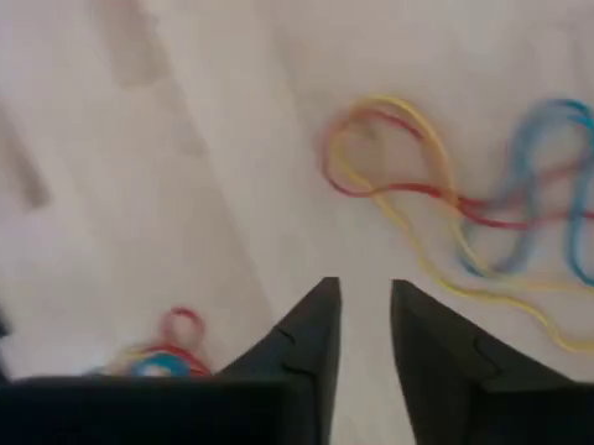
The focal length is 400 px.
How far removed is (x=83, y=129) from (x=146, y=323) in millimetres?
104

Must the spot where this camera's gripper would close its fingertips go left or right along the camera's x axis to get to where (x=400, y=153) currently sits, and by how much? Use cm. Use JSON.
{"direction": "right", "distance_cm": 2.3}

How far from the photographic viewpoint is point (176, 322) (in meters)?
0.216

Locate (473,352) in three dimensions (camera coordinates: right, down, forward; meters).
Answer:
(0.029, 0.022, 0.064)

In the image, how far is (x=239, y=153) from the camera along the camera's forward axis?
0.183 metres

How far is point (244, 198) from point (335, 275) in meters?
0.055

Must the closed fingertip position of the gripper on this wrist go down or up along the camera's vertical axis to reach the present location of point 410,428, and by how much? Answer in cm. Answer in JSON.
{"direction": "down", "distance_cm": 8.4}

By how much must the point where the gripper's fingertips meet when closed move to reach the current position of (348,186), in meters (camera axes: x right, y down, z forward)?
(0.003, -0.035, 0.065)

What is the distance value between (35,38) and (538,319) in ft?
0.859

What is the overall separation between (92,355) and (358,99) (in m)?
0.204

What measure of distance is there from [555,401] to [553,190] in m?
0.136

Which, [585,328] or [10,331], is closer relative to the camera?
[585,328]

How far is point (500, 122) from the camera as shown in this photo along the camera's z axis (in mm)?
150

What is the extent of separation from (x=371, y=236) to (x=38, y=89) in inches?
6.88

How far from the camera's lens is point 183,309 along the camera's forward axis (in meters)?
0.213

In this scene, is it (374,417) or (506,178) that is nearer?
(506,178)

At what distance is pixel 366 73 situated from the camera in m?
0.159

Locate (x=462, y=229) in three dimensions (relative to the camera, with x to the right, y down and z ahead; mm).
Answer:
(70, 3, 163)

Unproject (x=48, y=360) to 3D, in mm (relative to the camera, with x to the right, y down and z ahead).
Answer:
(-146, 82, 248)

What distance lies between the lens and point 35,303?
240 millimetres

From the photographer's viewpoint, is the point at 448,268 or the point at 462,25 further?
the point at 448,268

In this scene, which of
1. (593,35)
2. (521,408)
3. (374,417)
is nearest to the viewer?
(521,408)

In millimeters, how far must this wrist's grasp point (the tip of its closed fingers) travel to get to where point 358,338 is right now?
90

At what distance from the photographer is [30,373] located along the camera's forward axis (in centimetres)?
25.6

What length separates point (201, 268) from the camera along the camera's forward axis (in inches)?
8.02

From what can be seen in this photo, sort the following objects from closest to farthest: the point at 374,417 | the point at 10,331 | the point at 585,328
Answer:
1. the point at 585,328
2. the point at 374,417
3. the point at 10,331

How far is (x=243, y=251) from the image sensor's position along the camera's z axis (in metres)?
0.195
